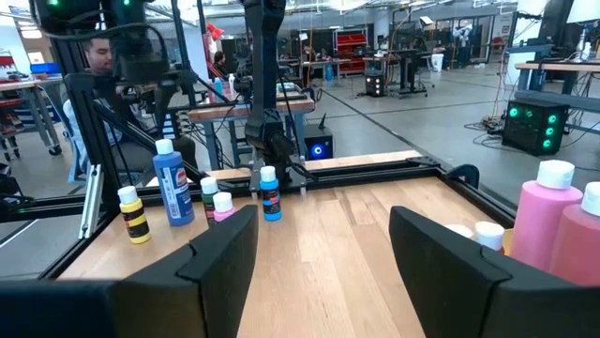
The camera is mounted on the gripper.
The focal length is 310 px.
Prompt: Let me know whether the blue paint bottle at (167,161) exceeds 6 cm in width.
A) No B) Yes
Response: A)

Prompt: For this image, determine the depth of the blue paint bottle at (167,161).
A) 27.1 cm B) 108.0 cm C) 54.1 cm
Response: C)

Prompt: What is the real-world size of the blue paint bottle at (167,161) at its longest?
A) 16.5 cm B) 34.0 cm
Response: A)

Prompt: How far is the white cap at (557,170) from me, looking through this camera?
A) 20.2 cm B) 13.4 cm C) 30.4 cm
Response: C)

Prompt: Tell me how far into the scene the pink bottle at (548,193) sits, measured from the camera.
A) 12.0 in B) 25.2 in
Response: A)

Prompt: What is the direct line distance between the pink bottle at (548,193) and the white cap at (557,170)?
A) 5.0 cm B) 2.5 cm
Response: B)

